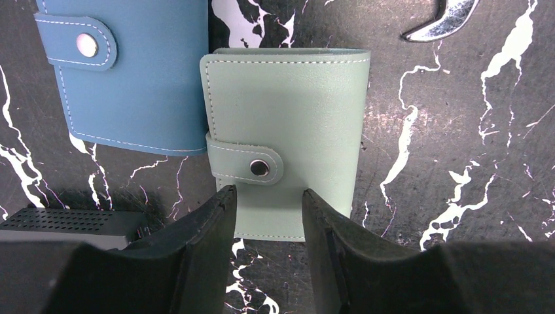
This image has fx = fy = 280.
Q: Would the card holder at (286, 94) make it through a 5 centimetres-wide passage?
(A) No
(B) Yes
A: A
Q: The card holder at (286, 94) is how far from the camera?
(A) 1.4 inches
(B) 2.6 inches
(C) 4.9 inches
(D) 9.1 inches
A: C
